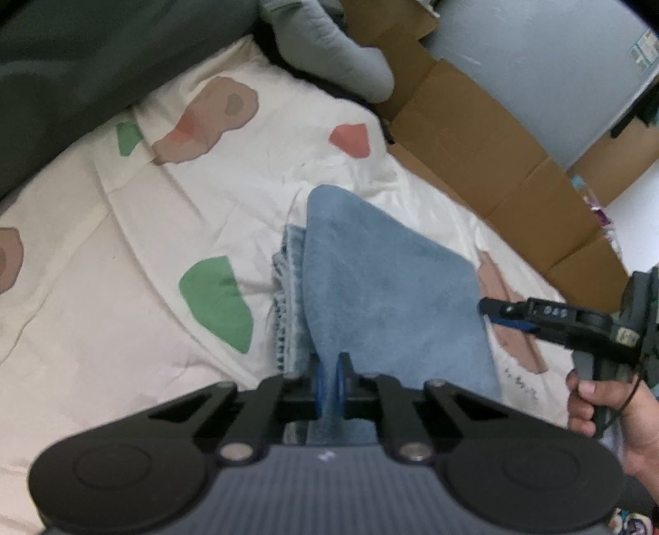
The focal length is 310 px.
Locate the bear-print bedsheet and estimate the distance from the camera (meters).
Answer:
(82, 288), 0.179 meters

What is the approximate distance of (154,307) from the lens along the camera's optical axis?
7.85 inches

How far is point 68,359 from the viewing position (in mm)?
153

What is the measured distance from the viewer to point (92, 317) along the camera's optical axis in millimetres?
175

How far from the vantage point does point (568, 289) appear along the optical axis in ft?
1.979

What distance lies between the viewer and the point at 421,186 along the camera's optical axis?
19.24 inches

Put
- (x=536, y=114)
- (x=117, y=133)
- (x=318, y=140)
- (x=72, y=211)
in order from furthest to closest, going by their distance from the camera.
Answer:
(x=536, y=114) > (x=318, y=140) > (x=117, y=133) > (x=72, y=211)

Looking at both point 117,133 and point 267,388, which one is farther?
point 117,133

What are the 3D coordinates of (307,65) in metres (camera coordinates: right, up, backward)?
(-0.028, 0.320, -0.352)

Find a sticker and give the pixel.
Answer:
[643, 47]

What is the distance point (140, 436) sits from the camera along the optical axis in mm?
60

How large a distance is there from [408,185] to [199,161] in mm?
319

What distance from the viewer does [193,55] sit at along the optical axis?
26.1 centimetres

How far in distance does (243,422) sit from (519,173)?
68.6 cm

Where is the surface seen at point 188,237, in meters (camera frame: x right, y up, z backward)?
(-0.115, 0.044, -0.235)

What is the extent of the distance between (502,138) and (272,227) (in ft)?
1.743

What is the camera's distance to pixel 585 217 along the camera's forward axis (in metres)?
0.495

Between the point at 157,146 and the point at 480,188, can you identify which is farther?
the point at 480,188

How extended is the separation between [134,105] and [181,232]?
20.1 centimetres
